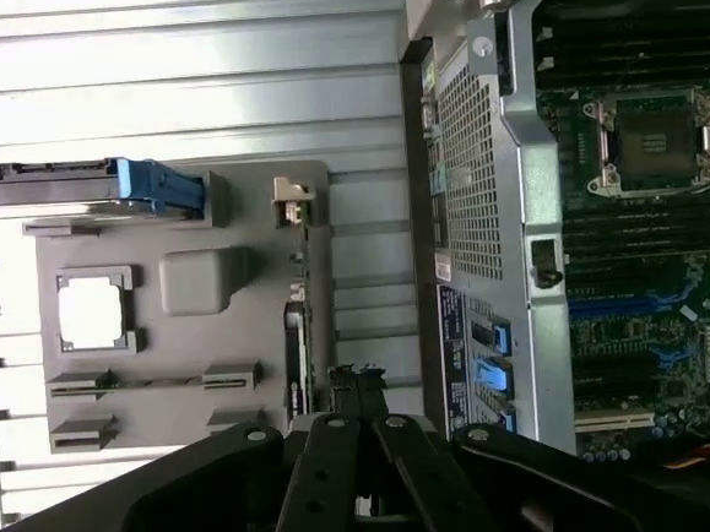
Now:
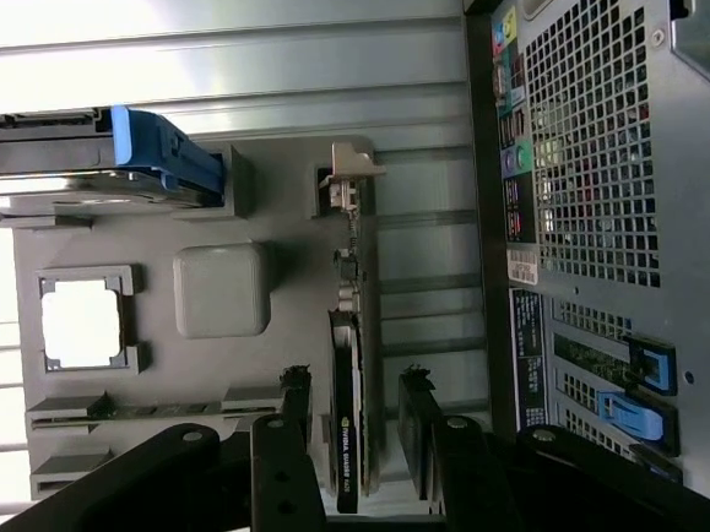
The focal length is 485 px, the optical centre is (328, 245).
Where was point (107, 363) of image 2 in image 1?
[111, 344]
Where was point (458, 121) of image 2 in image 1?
[398, 148]
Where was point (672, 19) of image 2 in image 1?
[501, 96]
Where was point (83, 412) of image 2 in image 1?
[92, 383]
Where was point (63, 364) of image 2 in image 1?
[75, 346]
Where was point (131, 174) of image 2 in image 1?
[131, 202]
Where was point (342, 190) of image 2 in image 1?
[291, 208]
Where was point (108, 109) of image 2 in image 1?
[115, 160]
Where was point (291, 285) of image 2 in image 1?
[260, 280]
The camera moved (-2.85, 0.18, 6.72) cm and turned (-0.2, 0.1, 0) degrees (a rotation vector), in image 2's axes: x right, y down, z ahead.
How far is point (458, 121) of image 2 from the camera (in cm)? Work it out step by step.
Same point in image 1: (398, 148)
Lens distortion: small
Corrected for the turn = (398, 148) rotated by (0.2, -0.1, 0) degrees = (397, 146)
Disparity in x = 397 - 458 = -61 px
Pixels from centre = 397 - 328 = 69 px
Depth = (focal length × move right - pixels from centre × move ahead) / disparity = (485 × (-2.85) - 69 × 6.72) / (-61) = (-1382.25 - 463.68) / (-61) = -1845.93 / (-61) = 30.3 cm
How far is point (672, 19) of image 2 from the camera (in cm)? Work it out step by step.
Same point in image 1: (501, 96)
Lens distortion: small
Corrected for the turn = (501, 96) rotated by (0.2, -0.1, 0) degrees = (500, 94)
Disparity in x = 500 - 672 = -172 px
Pixels from centre = 500 - 328 = 172 px
Depth = (focal length × move right - pixels from centre × move ahead) / disparity = (485 × (-2.85) - 172 × 6.72) / (-172) = (-1382.25 - 1155.84) / (-172) = -2538.09 / (-172) = 14.8 cm
